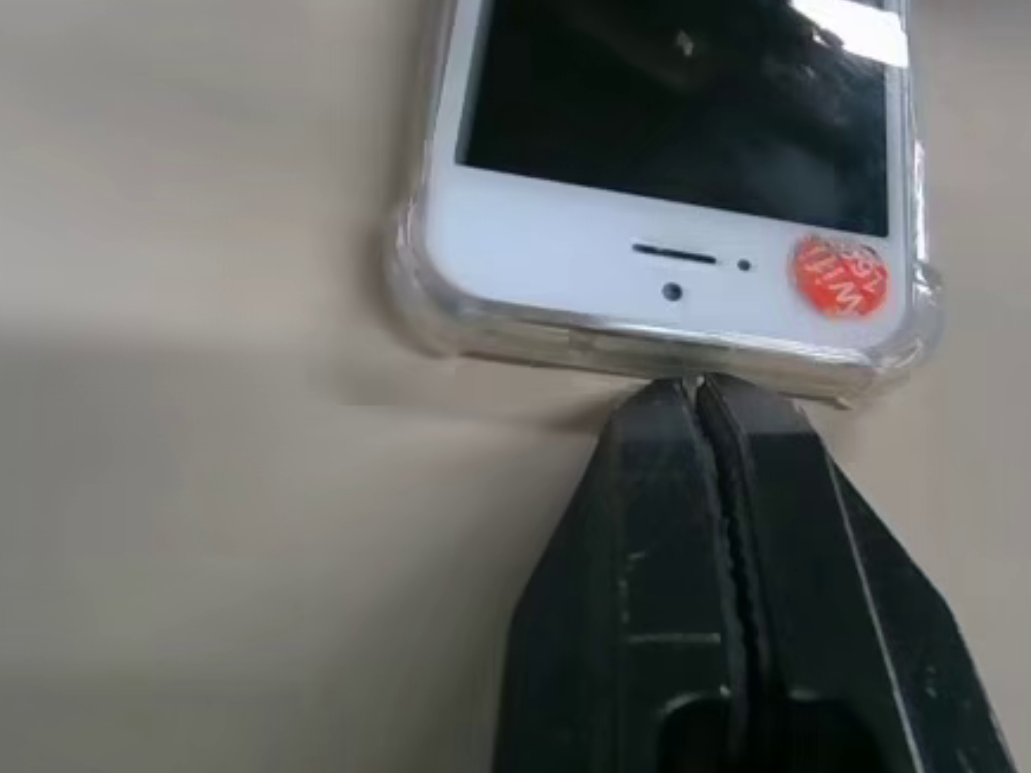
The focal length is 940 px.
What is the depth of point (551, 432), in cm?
9.6
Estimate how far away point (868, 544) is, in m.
0.069
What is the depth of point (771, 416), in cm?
9.0
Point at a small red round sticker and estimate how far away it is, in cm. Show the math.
Pixel: (840, 273)
Opposite edges: (791, 269), (887, 293)
Apparent size = sqrt((887 - 791)^2 + (293 - 269)^2) = 99 px
Real size ≈ 1.2 cm
Depth = focal length * real size / apparent size = 940 * 1.2 / 99 = 11.4 cm
